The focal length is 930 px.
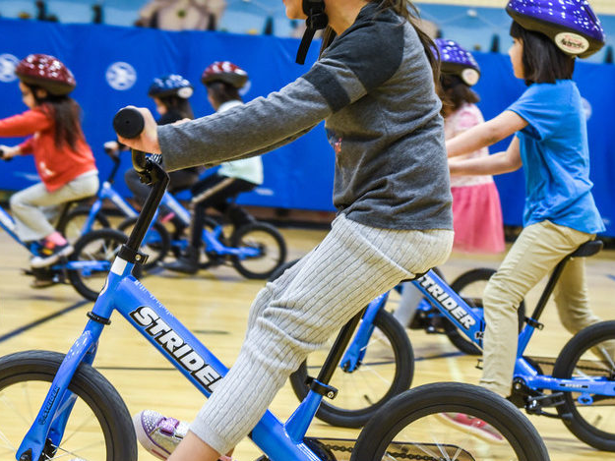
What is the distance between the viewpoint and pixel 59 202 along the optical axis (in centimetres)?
632

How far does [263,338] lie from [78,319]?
354 centimetres

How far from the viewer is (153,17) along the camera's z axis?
36.5 feet

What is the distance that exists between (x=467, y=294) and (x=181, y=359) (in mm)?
3001

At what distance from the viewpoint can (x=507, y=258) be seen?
3.59 meters

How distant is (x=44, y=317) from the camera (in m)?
5.50

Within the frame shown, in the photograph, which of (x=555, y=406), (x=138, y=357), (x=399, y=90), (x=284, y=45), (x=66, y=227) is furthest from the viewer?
(x=284, y=45)

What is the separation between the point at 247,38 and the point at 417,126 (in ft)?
28.3

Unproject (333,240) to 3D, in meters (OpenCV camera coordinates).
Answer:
(0.06, 0.02, 2.21)

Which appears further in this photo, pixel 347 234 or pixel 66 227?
pixel 66 227

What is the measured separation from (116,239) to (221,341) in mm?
1476

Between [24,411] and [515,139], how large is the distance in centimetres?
223

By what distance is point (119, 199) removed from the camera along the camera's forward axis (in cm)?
699

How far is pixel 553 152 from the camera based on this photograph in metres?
3.51

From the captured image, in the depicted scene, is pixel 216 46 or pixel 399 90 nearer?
pixel 399 90

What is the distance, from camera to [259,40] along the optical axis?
10500 millimetres

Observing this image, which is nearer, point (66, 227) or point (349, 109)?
point (349, 109)

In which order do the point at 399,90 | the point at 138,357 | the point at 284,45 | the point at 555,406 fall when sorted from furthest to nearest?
the point at 284,45 > the point at 138,357 > the point at 555,406 > the point at 399,90

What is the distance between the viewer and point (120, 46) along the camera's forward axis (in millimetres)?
10607

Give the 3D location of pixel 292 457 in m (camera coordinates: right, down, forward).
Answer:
(-0.04, 0.57, 2.34)

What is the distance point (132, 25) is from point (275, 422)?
31.1 feet

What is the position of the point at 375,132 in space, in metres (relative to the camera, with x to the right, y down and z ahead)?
(0.16, -0.23, 2.15)

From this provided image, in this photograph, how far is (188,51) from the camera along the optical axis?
35.0ft
